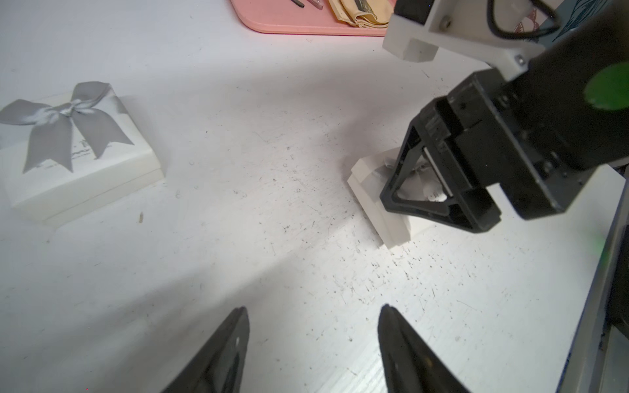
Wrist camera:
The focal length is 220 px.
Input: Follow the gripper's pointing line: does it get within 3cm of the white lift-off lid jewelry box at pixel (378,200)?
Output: Nope
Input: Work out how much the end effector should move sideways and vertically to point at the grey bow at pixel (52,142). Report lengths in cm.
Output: 16.2cm left and 5.2cm up
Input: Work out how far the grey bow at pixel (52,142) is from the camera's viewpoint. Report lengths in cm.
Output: 13.7cm
